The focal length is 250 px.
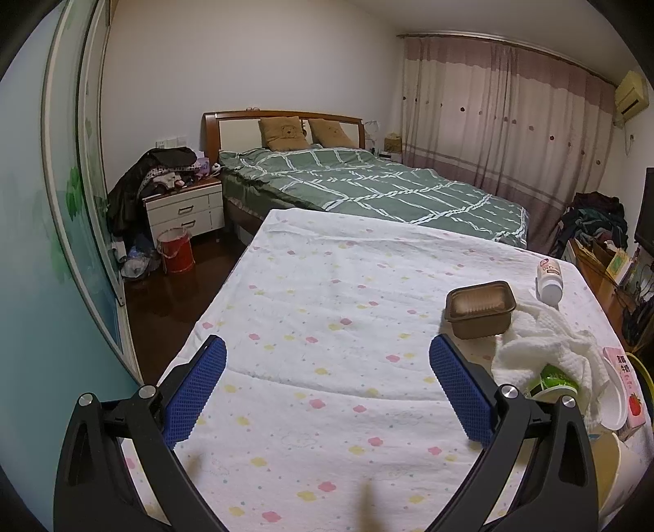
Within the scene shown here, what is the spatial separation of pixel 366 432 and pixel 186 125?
7.200ft

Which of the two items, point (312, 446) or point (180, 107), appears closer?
point (312, 446)

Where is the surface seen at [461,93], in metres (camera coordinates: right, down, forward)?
(1.663, -2.139, 2.149)

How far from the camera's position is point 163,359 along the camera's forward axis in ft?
3.081

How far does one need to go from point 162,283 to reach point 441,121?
3.362 m

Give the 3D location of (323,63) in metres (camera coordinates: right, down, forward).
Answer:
(-0.008, -2.186, 1.999)

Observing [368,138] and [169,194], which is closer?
[169,194]

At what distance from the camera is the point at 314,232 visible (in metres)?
0.362

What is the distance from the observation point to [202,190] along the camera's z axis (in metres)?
1.537

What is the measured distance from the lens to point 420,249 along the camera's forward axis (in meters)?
0.348

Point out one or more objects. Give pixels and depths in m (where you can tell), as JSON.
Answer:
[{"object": "green cup", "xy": [552, 383]}, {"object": "brown plastic tray", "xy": [480, 309]}, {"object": "white bottle", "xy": [550, 278]}, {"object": "crumpled white towel", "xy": [544, 348]}, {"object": "flowered tablecloth", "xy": [327, 287], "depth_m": 0.271}, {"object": "nightstand", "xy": [186, 209], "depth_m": 1.508}]

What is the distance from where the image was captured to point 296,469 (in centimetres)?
11.4

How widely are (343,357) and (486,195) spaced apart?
7.126 feet

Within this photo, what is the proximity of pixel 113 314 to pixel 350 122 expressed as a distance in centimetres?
287.4

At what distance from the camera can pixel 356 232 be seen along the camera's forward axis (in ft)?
1.193

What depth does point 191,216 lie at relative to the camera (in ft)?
5.107

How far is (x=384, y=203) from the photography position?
1159 mm

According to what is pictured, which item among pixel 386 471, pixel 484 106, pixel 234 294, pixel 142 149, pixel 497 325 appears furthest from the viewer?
pixel 484 106
